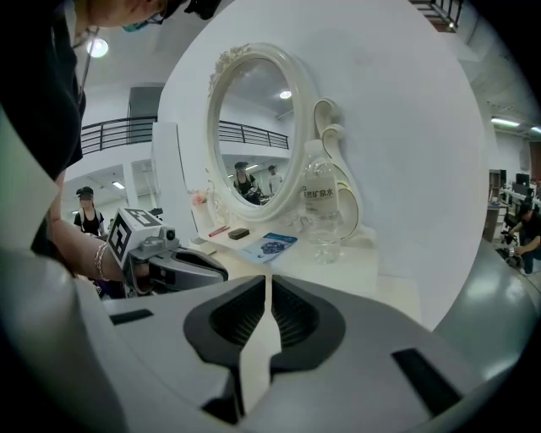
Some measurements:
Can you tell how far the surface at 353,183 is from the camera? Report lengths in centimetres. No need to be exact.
24
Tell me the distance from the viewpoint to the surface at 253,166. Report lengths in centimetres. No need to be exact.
47
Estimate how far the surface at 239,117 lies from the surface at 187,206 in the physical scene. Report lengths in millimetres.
1080
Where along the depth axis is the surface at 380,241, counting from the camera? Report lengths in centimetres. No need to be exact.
24
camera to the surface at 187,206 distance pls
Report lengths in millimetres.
1172
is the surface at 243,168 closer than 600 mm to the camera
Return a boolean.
True
